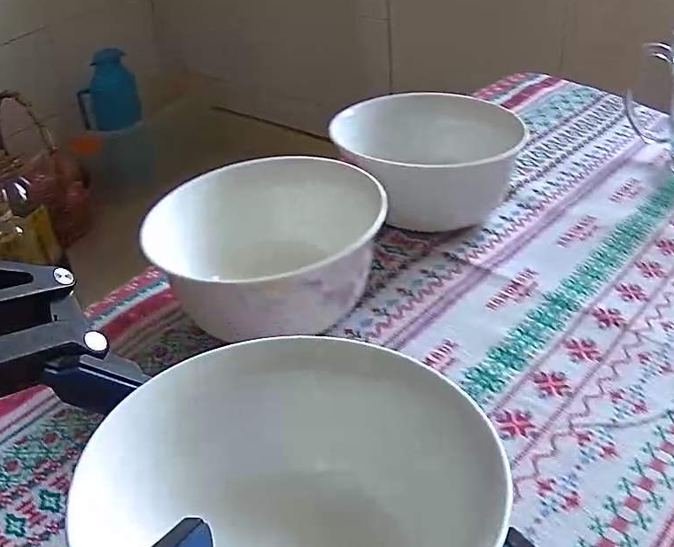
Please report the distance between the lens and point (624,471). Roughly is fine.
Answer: roughly 23 centimeters
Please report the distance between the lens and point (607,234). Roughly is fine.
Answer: roughly 36 centimeters
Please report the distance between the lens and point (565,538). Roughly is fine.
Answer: roughly 21 centimeters
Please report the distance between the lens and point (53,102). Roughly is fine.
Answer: roughly 162 centimeters
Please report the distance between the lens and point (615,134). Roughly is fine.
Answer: roughly 48 centimeters
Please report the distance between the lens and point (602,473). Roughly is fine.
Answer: roughly 23 centimeters
